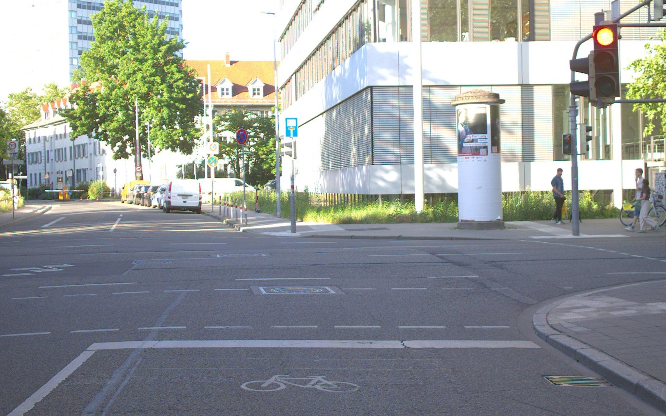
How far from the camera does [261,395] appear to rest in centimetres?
874

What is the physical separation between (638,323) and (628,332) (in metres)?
0.85

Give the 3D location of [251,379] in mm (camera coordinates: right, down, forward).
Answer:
(-632, 1386, 9465)

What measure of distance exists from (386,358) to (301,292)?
5968 millimetres

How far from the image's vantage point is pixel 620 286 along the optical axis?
17.5 metres

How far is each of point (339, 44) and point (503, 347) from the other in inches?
2016

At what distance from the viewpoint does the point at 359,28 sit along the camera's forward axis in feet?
177

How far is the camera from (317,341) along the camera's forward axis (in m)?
11.8

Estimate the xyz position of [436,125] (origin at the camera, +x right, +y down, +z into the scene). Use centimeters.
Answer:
(422, -309, 4728)

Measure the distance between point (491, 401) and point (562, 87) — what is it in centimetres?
4042

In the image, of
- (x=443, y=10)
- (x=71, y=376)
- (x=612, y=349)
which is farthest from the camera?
(x=443, y=10)

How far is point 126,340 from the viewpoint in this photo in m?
11.9

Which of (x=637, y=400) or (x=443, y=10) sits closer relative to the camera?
(x=637, y=400)

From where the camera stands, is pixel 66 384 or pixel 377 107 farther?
pixel 377 107

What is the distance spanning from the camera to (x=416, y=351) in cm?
1122

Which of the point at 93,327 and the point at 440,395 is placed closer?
the point at 440,395

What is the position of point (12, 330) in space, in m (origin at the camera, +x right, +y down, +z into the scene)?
(-3.51, 1.38, 13.11)

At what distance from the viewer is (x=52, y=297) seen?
54.5 ft

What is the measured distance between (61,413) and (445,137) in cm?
3994

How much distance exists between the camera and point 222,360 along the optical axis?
1039 centimetres

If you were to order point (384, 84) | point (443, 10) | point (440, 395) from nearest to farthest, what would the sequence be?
point (440, 395) → point (384, 84) → point (443, 10)

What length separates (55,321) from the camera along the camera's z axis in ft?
45.2

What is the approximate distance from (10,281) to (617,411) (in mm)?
13273
